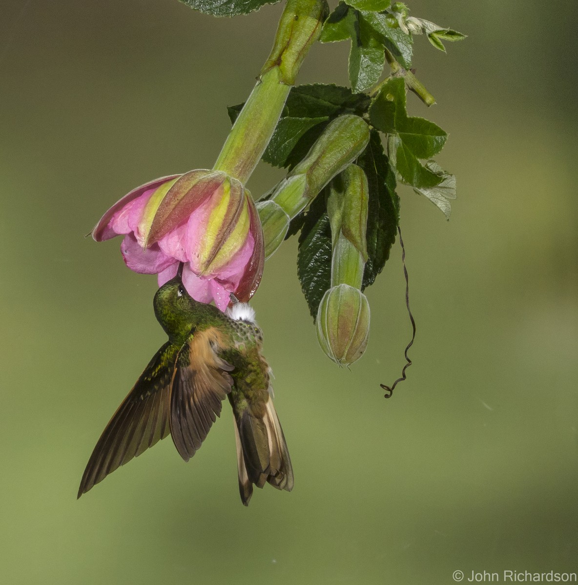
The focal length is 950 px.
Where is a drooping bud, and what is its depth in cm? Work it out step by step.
Location: (346, 271)
Endpoints: (342, 364), (351, 164)
Apparent size = sqrt((351 - 342)^2 + (364 - 164)^2) = 200 px
True size: about 8.3 cm
Depth = focal length * true size / apparent size = 950 * 8.3 / 200 = 39.4 cm
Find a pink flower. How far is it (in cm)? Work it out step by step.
Location: (191, 234)
Endpoints: (112, 207), (263, 258)
Apparent size = sqrt((263 - 112)^2 + (258 - 207)^2) = 159 px
True size: about 5.6 cm
Depth = focal length * true size / apparent size = 950 * 5.6 / 159 = 33.5 cm
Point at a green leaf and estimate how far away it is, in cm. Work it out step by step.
Location: (378, 207)
Endpoints: (372, 283), (378, 132)
Apparent size = sqrt((378 - 372)^2 + (283 - 132)^2) = 151 px
True size: about 6.7 cm
Depth = focal length * true size / apparent size = 950 * 6.7 / 151 = 42.2 cm
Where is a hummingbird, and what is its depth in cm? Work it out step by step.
Location: (199, 393)
Endpoints: (179, 454), (234, 298)
Apparent size = sqrt((234 - 179)^2 + (454 - 298)^2) = 165 px
True size: about 7.4 cm
Depth = focal length * true size / apparent size = 950 * 7.4 / 165 = 42.6 cm
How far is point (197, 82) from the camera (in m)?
0.472
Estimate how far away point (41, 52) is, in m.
0.449
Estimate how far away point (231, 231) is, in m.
0.327
